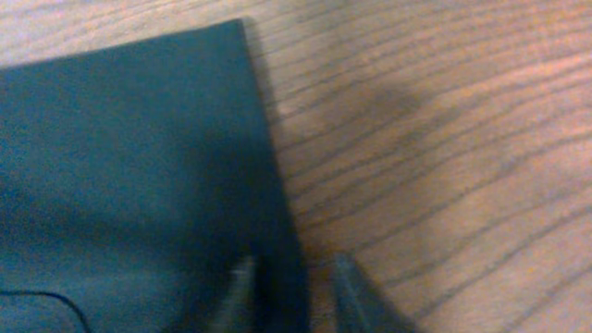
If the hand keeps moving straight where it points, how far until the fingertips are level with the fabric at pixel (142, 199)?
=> 19 mm
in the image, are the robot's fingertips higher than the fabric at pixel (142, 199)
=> no
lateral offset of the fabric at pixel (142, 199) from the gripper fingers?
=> left: 53 mm
